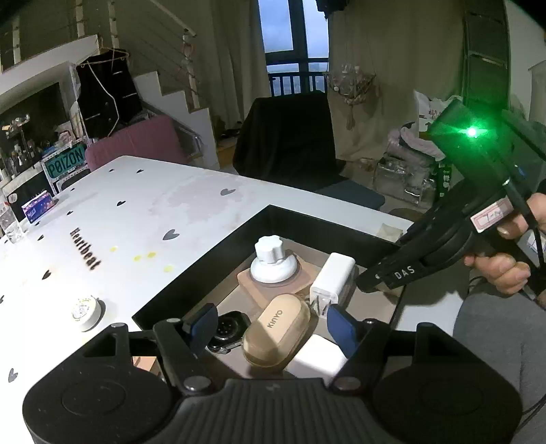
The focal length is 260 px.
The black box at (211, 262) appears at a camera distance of 243 mm.
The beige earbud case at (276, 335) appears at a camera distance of 192 mm.
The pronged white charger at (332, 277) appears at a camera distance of 222 mm.
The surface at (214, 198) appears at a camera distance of 462 mm.
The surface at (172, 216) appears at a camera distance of 431 mm.
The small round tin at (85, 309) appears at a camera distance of 254 mm.
